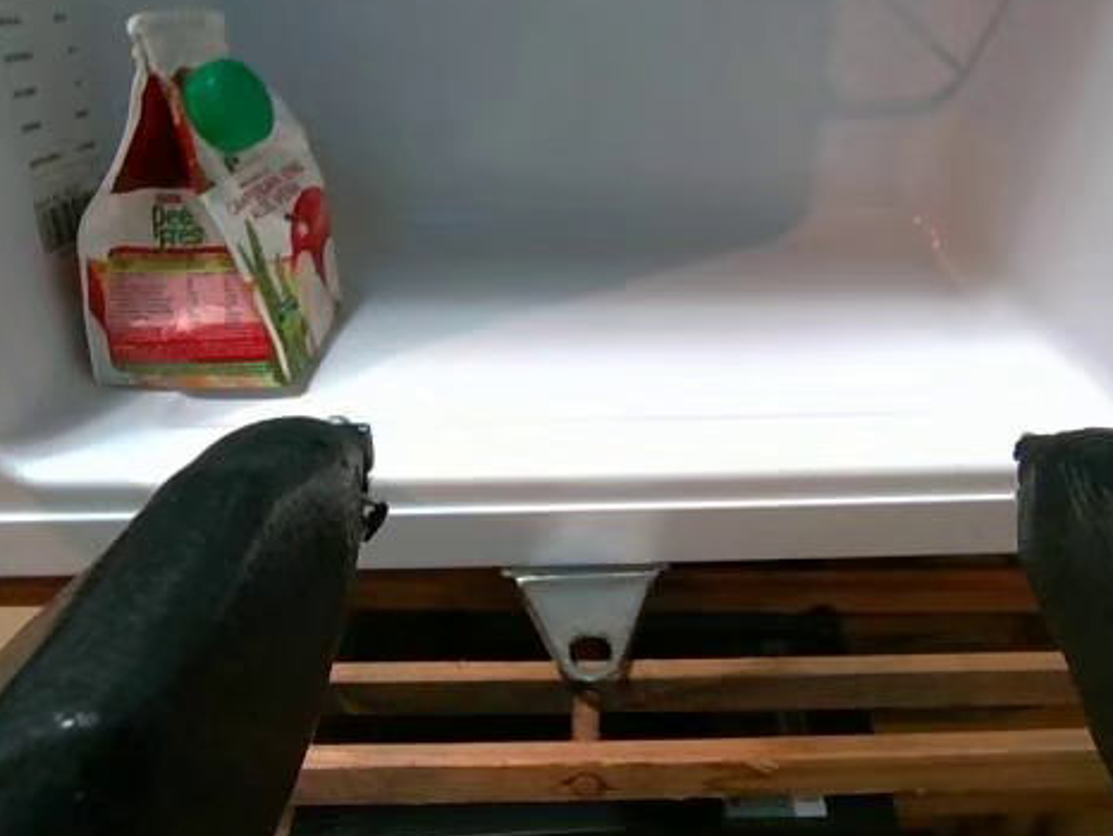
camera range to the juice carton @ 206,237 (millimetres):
309
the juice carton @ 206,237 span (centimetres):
12
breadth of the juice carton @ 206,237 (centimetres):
8
